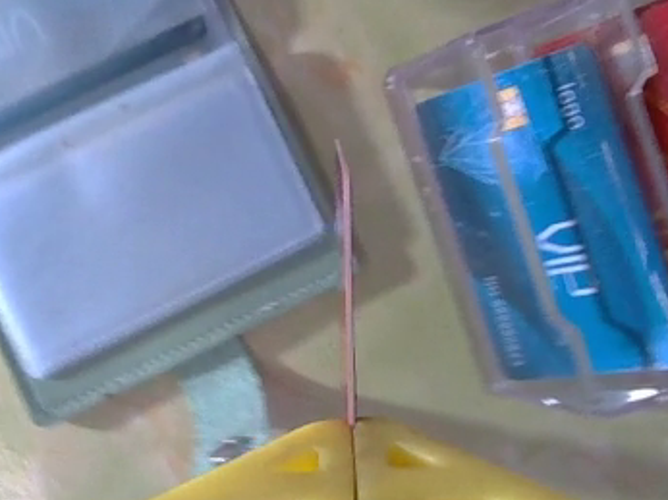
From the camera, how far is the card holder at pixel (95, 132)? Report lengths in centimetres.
21.5 centimetres from the camera.
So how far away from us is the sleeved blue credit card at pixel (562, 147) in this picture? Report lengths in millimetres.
The camera is 196 millimetres from the sleeved blue credit card at pixel (562, 147).
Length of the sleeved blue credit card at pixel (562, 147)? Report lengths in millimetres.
It's 84 millimetres long.
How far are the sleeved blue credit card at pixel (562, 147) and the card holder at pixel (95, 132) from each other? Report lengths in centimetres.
Roughly 13.0 centimetres.
